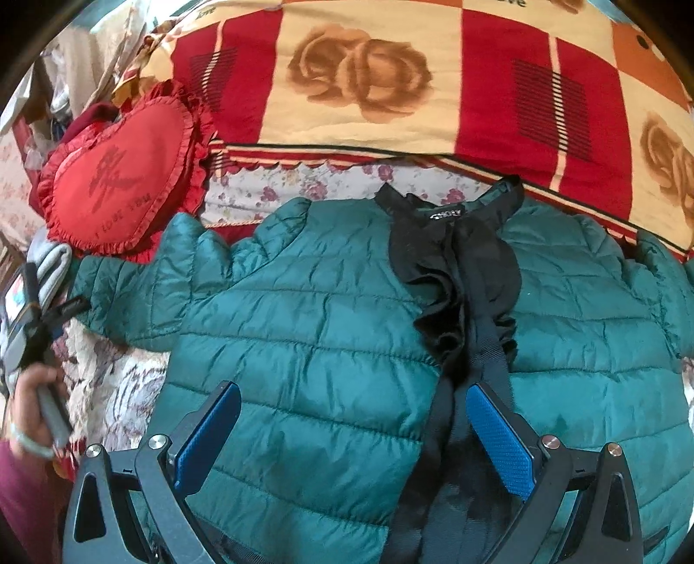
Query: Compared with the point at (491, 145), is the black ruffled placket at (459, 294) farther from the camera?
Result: no
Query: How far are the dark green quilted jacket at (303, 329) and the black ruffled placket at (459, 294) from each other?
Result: 0.106 metres
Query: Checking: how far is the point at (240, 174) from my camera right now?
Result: 0.352 metres
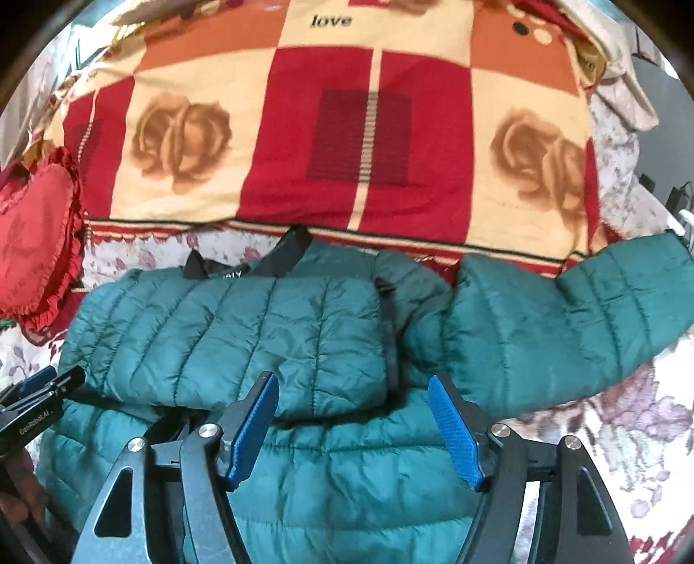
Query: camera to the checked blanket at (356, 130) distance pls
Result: 0.269 metres
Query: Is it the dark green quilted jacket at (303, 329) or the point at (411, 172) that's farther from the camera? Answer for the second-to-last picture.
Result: the point at (411, 172)
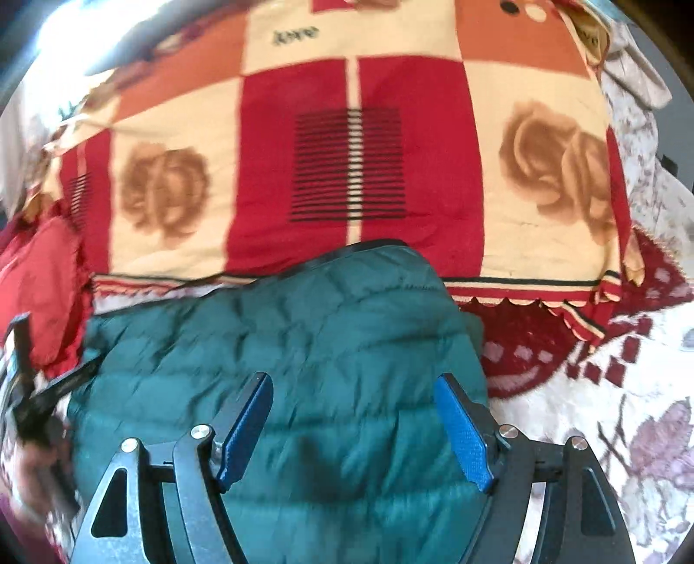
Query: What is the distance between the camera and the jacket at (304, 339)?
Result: 0.170 metres
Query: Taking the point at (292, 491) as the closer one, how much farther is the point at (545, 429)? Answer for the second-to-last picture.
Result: 0.038 metres
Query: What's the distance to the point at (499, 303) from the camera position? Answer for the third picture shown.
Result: 0.249 metres
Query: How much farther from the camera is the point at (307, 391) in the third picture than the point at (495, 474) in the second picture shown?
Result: 0.088 metres
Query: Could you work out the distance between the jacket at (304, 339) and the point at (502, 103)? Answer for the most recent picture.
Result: 0.318 metres
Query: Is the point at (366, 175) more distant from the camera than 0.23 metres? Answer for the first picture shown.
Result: yes
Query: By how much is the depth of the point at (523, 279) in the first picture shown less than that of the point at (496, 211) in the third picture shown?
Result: 0.051 metres
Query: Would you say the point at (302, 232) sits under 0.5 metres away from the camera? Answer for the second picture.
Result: yes
